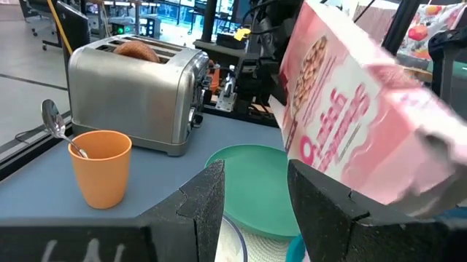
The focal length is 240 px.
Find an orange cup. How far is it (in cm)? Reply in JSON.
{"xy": [101, 170], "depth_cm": 31.7}
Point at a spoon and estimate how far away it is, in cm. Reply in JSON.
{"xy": [54, 123], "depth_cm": 29.9}
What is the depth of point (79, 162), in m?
0.307
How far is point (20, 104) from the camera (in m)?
2.167
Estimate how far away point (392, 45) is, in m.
0.637
